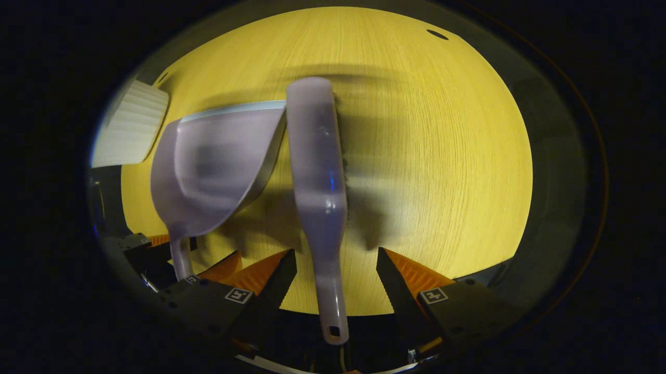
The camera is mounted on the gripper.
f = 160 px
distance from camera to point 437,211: 0.156 m.
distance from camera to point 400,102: 0.139 m.
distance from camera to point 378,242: 0.164 m.
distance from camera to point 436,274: 0.082 m.
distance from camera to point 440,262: 0.163 m.
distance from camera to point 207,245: 0.180 m.
